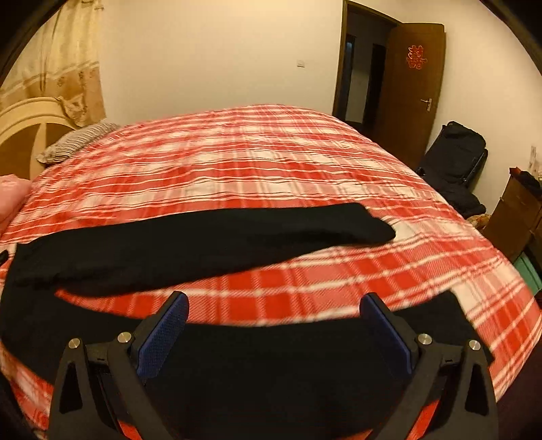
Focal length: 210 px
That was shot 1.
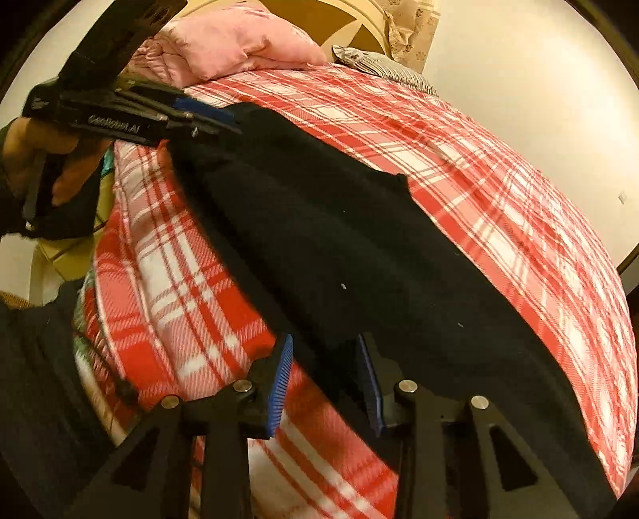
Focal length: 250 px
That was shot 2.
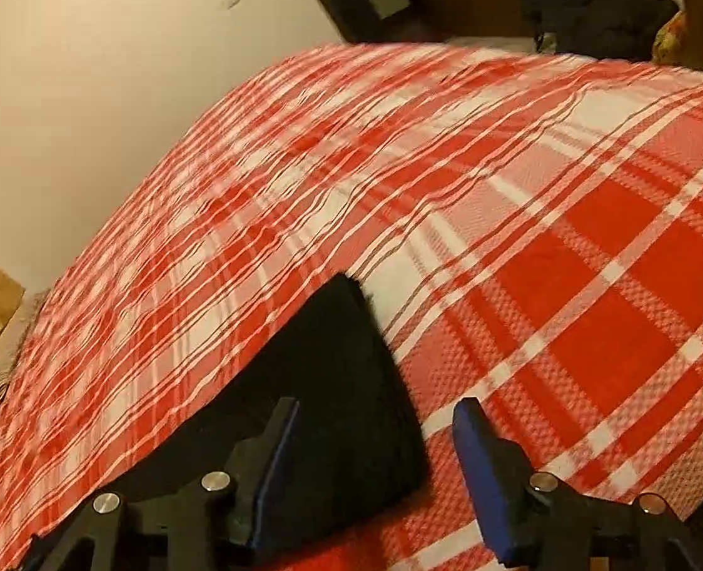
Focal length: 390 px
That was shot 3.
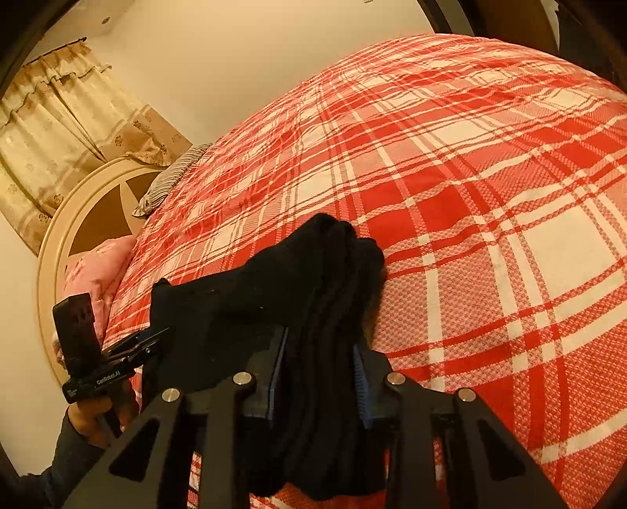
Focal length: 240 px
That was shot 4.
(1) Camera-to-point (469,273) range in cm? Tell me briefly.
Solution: Point (469,273) sits about 10.2 centimeters away.
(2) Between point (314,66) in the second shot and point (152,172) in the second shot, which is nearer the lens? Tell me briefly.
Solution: Should be point (152,172) in the second shot.
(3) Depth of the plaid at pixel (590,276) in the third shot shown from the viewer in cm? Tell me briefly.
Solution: It's roughly 12.2 centimeters from the lens.
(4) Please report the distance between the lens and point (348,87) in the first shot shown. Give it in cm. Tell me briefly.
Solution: Roughly 299.6 centimeters from the viewpoint.
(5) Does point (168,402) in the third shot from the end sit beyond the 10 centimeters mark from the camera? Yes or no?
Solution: No.
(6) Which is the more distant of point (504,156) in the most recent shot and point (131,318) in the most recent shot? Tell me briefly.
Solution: That would be point (131,318) in the most recent shot.
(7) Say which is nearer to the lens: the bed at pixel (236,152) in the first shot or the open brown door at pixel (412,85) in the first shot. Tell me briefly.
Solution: Going with the bed.
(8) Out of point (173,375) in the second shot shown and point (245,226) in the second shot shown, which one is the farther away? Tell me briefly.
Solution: Point (245,226) in the second shot shown is deeper.
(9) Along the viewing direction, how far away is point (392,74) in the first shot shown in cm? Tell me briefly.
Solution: Its depth is about 175.8 centimeters.
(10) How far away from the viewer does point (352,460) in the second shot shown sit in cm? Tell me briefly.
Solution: The depth is 10.6 centimeters.
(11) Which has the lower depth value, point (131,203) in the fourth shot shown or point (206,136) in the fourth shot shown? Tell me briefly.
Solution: Pretty sure it's point (131,203) in the fourth shot shown.
